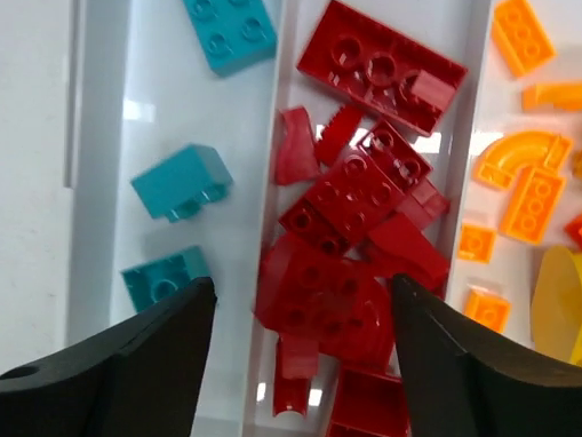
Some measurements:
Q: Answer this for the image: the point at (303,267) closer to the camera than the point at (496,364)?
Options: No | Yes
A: No
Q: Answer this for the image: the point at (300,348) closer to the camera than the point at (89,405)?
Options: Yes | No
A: No
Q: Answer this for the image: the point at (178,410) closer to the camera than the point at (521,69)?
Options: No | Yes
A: Yes
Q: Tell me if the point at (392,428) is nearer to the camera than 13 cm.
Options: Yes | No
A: No
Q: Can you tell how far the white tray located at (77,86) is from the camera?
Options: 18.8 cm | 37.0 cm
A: 18.8 cm
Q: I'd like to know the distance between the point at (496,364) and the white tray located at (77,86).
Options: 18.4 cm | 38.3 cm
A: 18.4 cm
